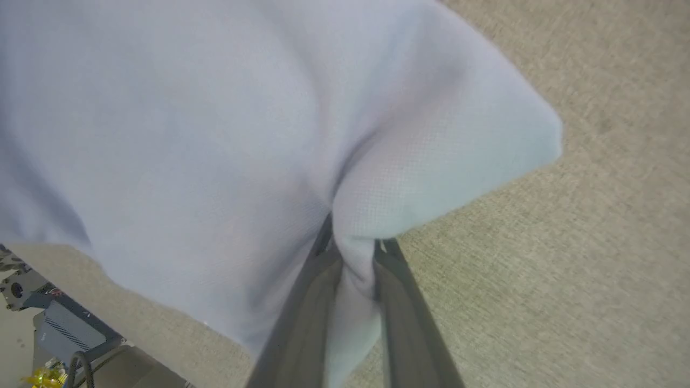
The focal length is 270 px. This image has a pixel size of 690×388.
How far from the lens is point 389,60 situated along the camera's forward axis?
3.80 inches

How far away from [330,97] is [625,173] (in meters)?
0.120

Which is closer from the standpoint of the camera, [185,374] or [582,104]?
[582,104]

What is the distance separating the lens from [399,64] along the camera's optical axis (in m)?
0.097

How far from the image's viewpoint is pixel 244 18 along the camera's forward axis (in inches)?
3.73

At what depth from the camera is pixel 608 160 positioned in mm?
102

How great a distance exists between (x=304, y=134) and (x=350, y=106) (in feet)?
0.065

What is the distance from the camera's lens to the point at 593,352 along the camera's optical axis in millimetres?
107

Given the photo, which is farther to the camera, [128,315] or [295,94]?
[128,315]

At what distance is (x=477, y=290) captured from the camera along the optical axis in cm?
11.0

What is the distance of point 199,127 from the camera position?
0.103m

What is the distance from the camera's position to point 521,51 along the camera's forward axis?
102 millimetres

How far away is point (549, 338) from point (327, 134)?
0.404 ft

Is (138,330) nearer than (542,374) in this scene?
No

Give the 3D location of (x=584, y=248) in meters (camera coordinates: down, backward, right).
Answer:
(0.022, -0.105, 0.096)

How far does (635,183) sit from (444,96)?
8.8 centimetres

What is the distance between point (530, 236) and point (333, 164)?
83 mm

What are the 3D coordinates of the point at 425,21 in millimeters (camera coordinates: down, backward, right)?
(-60, -92, 28)

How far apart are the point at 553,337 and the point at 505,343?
0.063ft

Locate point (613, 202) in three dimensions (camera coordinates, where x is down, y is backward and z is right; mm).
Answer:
(4, -103, 107)

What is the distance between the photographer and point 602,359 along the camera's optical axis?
0.351 feet
